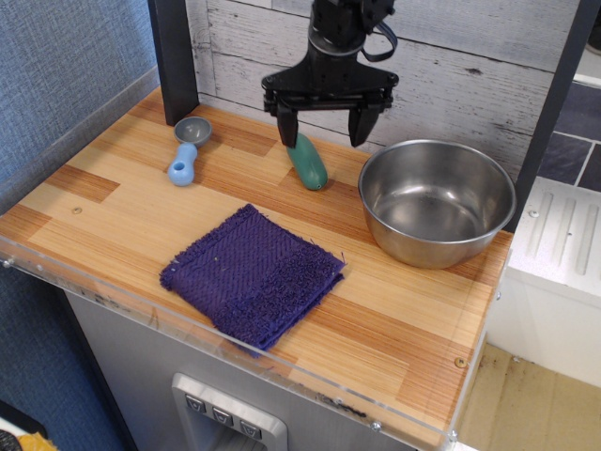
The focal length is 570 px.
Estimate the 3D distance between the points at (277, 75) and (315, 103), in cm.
3.7
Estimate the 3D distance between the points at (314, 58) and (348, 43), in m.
0.035
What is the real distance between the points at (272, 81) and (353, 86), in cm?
6.0
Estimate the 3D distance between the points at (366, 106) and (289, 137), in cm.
6.7
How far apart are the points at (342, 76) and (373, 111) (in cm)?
4.4
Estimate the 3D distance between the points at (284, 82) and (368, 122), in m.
0.076
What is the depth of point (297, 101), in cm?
44.0
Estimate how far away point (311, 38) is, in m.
0.385
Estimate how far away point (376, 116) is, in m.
0.447
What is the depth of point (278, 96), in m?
0.431
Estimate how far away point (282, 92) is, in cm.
43.4
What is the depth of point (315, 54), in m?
0.400
